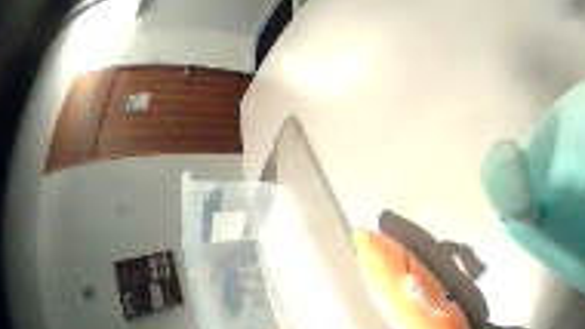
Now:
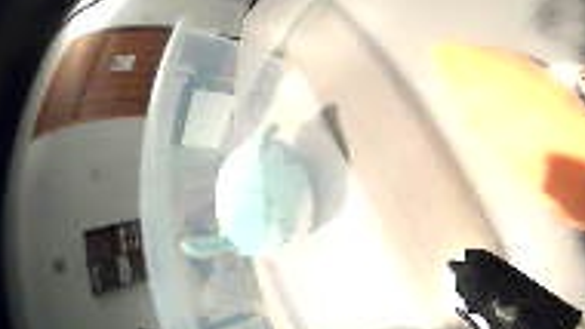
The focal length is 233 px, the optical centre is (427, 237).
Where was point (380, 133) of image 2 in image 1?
[341, 263]
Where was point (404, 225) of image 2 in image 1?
[362, 324]
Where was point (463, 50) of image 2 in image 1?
[362, 250]
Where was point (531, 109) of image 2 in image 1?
[388, 308]
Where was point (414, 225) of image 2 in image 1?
[366, 325]
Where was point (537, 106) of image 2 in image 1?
[390, 307]
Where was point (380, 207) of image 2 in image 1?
[347, 309]
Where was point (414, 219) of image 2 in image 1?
[366, 322]
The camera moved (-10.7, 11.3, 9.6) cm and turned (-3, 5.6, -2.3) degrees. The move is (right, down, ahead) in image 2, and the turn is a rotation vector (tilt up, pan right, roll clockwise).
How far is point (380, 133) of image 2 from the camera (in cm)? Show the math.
Match in image 1: (341, 263)
Lens distortion: too large to triangulate
Depth ≈ 20.8 cm
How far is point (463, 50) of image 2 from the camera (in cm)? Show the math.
Match in image 1: (362, 250)
Lens distortion: too large to triangulate
Depth ≈ 11.8 cm
